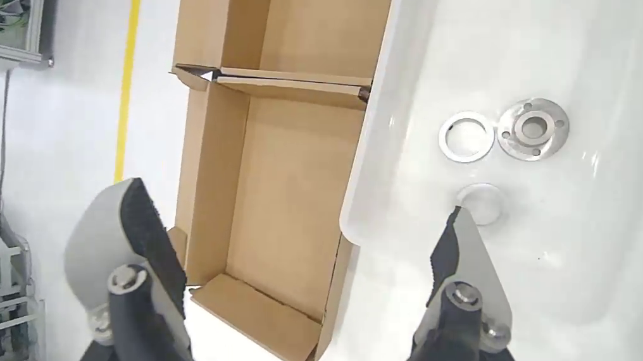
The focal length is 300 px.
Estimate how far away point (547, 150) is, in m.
0.263
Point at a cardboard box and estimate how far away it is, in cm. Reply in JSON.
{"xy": [283, 13], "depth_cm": 40.6}
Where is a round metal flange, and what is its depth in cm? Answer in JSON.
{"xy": [533, 127], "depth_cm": 26.1}
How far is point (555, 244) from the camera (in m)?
0.268
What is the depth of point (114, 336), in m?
0.072
